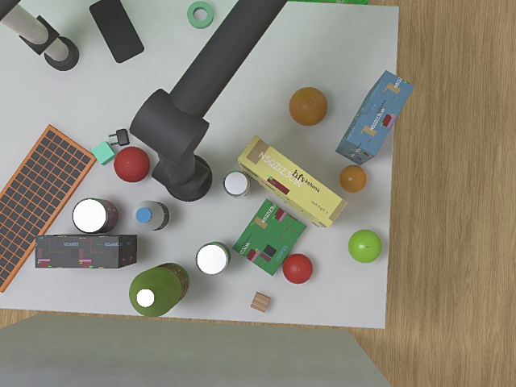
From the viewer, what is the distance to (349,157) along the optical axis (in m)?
1.50

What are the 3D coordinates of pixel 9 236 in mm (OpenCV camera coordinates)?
(-539, 94, 1511)

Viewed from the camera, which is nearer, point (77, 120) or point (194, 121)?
point (194, 121)

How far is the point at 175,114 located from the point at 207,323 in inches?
52.94

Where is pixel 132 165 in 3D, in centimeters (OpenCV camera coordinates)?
(-26.3, -5.8, 146.1)

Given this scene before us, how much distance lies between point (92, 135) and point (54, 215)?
0.632 feet

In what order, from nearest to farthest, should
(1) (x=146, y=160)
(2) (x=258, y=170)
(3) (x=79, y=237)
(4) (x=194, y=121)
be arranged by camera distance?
(4) (x=194, y=121) → (2) (x=258, y=170) → (3) (x=79, y=237) → (1) (x=146, y=160)

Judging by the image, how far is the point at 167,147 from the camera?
3.205 feet

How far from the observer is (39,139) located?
1.52 m

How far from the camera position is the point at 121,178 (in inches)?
58.49

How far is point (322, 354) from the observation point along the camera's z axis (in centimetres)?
178.4

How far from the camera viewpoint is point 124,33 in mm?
1537

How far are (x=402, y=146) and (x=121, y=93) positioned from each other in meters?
1.05

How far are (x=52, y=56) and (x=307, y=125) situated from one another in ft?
1.84

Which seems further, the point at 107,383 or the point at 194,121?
the point at 107,383

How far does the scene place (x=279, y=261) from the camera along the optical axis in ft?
4.90

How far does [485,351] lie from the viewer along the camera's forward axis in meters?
2.22

